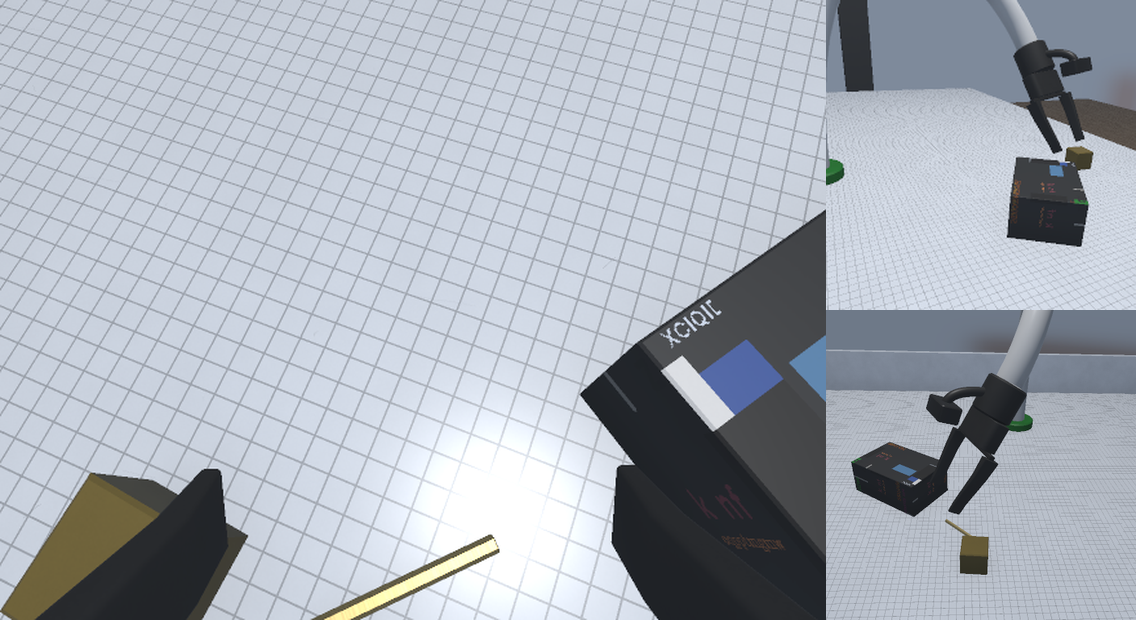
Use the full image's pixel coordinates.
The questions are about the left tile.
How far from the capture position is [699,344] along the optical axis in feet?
0.45

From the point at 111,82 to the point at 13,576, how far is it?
205mm

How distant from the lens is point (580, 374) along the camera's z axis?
0.662ft

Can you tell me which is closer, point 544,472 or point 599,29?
point 544,472

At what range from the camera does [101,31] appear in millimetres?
270

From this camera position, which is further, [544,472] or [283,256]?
[283,256]

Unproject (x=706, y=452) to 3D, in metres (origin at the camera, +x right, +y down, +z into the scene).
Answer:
(0.072, 0.035, 0.140)

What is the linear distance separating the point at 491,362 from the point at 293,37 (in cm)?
17.7

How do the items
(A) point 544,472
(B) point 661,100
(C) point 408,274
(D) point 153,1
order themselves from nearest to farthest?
1. (A) point 544,472
2. (C) point 408,274
3. (B) point 661,100
4. (D) point 153,1

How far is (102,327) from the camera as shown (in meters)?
0.22

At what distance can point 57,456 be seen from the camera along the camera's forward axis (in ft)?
0.66

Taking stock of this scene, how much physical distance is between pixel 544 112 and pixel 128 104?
0.18 m

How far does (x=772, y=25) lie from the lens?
0.25 metres

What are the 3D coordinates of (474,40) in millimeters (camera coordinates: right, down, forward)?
(28, -122, 256)

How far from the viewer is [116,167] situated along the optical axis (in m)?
0.24

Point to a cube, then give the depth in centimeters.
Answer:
(97, 537), 15.3 centimeters

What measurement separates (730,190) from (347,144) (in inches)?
6.14

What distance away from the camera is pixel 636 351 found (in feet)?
0.47
